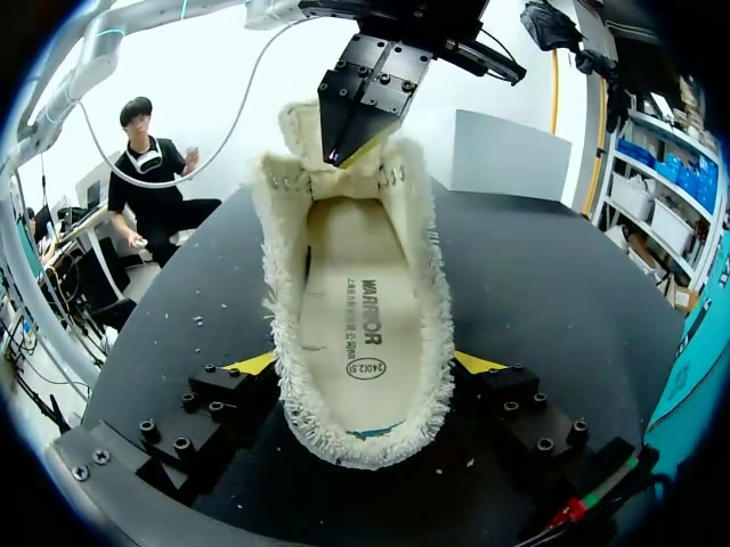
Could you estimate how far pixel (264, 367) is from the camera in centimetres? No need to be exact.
9 centimeters
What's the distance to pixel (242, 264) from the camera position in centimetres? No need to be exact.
20 centimeters
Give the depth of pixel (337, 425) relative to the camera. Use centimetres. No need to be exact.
8 centimeters
